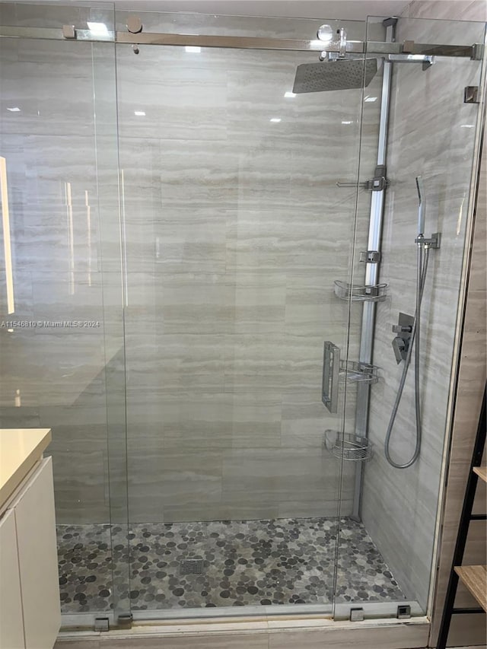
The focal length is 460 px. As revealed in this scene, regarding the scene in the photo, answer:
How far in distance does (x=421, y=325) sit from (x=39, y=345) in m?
1.66

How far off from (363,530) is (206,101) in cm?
210

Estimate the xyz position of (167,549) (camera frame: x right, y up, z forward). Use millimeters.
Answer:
(-346, -1030, 2092)

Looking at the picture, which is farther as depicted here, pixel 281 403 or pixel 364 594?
pixel 281 403

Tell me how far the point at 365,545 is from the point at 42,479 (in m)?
1.54

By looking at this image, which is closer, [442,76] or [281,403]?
[442,76]

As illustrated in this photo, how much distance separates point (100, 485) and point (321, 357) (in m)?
1.19

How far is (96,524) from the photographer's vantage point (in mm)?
2035

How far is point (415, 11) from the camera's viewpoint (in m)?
1.94

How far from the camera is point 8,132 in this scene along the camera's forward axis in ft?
6.29

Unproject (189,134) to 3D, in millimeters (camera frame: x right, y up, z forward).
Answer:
(-238, 845, 2031)

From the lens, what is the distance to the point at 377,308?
2.17 meters

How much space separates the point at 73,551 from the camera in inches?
77.9

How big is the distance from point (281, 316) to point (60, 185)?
1.15 m

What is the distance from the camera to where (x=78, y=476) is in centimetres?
210

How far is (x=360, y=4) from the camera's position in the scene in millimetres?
2004

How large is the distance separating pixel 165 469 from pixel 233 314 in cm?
83

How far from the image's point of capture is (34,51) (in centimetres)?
185

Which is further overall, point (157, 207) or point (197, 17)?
point (157, 207)

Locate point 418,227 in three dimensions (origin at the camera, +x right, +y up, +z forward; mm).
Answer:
(725, 401, 1897)

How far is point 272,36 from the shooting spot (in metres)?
1.68
